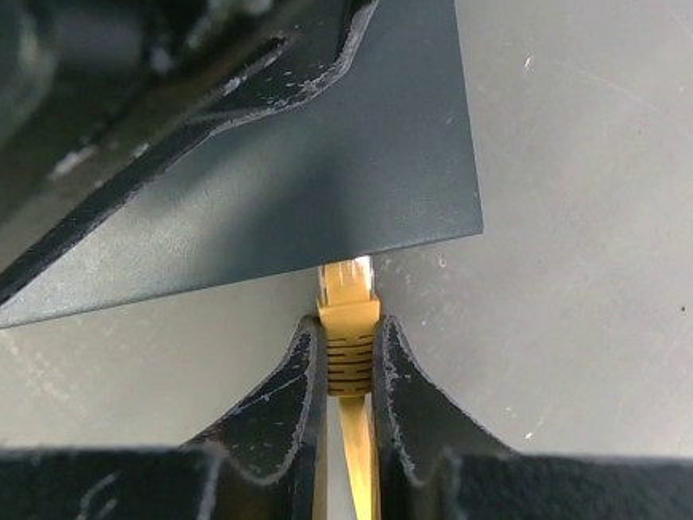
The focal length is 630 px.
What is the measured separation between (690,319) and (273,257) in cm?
12.0

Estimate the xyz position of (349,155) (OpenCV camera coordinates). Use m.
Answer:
(0.001, -0.021, 0.123)

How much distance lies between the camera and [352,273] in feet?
0.45

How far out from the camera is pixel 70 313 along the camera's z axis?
0.13m

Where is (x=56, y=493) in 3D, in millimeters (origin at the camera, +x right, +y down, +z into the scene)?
(-15, 12, 33)

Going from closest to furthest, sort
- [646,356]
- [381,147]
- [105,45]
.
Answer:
[105,45] → [381,147] → [646,356]

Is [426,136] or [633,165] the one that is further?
[633,165]

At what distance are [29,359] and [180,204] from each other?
2.28 inches

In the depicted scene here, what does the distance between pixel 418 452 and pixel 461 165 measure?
0.230 feet

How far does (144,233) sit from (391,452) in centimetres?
7.5

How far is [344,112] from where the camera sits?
0.12 meters

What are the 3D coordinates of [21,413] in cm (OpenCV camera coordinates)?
(-7.6, 3.6, 14.9)

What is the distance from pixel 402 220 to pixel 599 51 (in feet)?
0.24

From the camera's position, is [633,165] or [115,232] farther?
[633,165]

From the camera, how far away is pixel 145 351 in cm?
15.0

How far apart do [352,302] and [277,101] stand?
5.2 cm

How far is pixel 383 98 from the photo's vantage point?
121 millimetres

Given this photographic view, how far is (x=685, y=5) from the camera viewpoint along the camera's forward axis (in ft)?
0.50

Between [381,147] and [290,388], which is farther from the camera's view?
[381,147]

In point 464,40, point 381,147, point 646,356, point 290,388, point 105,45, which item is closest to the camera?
point 105,45

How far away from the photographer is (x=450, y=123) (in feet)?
0.40

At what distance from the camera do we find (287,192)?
0.12m

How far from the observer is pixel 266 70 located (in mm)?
84
